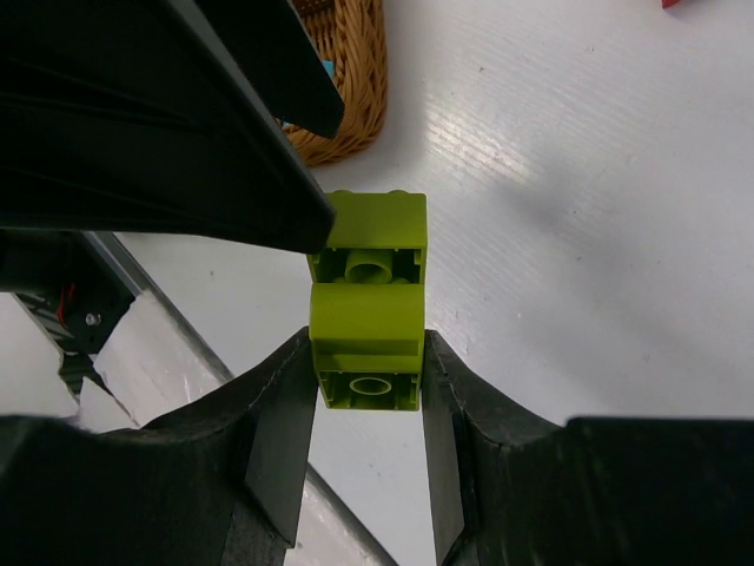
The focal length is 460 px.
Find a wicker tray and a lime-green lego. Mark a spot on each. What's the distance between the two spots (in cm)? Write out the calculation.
Wicker tray: at (346, 28), depth ≈ 26.2 cm
Lime-green lego: at (368, 289), depth ≈ 12.7 cm
Difference in the image plane ≈ 14.7 cm
Depth difference = 26.2 - 12.7 = 13.5 cm
Total distance = √(difference in the image plane² + depth difference²) = √(14.7² + 13.5²) = 20.0 cm
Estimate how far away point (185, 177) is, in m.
0.09
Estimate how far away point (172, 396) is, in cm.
37.3
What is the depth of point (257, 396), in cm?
8.8
